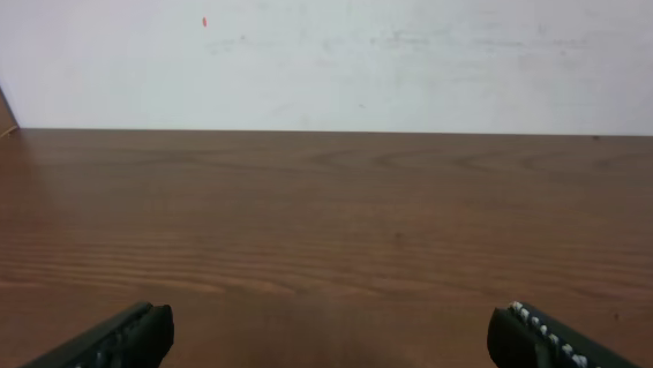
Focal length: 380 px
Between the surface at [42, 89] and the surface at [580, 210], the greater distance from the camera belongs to the surface at [42, 89].
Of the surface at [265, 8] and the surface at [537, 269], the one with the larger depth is the surface at [265, 8].
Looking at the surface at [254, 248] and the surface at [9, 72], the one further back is the surface at [9, 72].
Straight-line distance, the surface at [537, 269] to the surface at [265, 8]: 47.1 centimetres.
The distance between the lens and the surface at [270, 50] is 55.9 centimetres.
